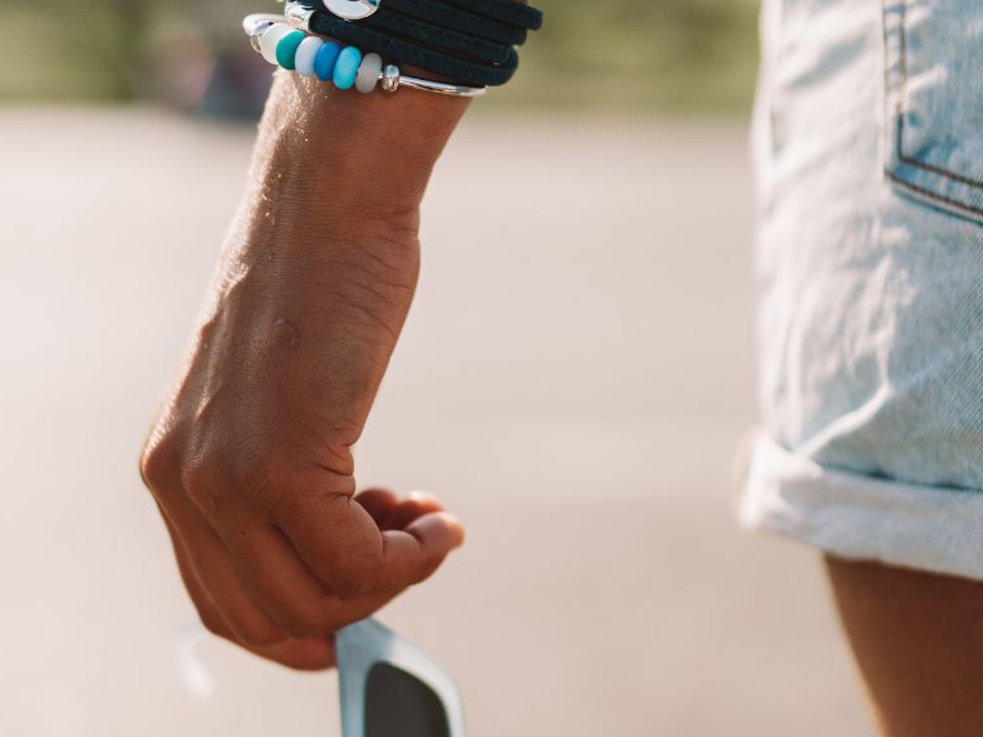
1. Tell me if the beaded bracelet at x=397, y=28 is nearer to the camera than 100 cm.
yes
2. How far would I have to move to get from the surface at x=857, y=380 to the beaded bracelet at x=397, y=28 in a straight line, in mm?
166 mm
